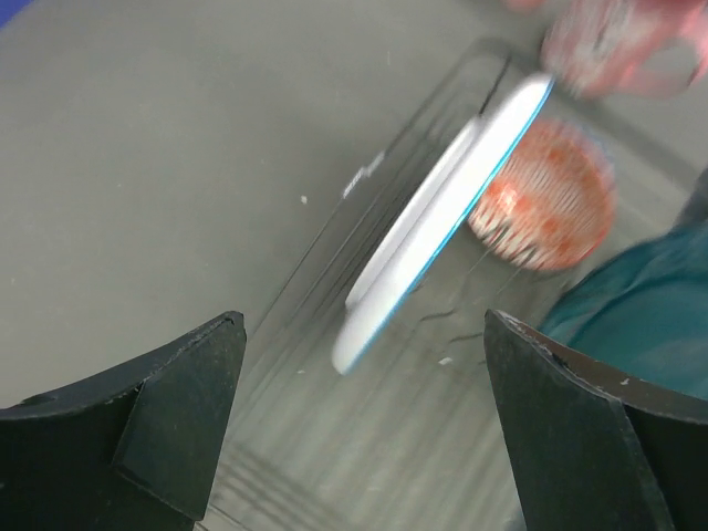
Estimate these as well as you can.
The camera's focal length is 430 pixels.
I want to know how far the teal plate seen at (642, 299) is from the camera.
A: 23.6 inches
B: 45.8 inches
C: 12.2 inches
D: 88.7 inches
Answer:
C
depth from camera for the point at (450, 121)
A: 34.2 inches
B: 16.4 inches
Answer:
B
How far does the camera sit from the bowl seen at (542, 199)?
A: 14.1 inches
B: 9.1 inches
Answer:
A
